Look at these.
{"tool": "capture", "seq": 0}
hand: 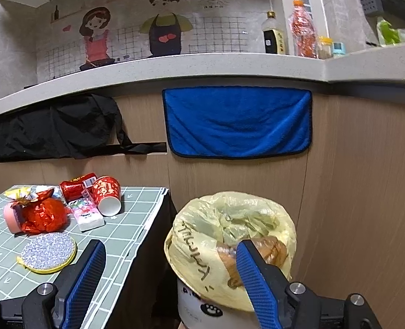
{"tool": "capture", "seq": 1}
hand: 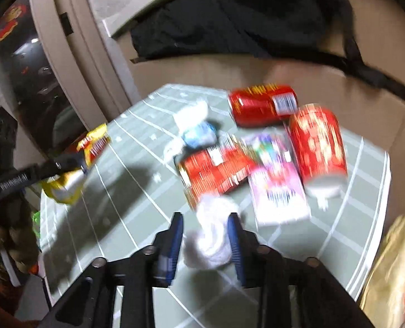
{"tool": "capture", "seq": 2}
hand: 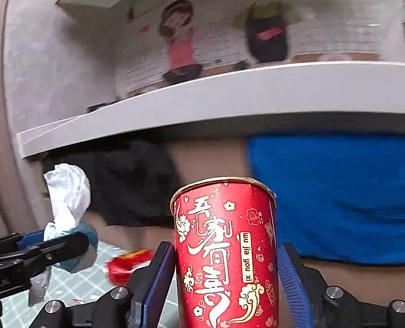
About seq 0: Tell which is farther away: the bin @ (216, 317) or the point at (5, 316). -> the bin @ (216, 317)
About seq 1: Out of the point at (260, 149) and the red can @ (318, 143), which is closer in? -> the red can @ (318, 143)
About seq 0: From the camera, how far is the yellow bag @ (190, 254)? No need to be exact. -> ~345 millimeters
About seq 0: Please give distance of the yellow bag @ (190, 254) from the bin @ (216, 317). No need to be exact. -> ~155 millimeters
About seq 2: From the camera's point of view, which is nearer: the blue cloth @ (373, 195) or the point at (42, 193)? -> the blue cloth @ (373, 195)
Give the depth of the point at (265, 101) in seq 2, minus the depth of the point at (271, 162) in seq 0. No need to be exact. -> -303 millimeters
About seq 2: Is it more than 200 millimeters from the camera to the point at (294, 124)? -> yes
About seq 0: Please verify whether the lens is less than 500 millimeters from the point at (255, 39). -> no
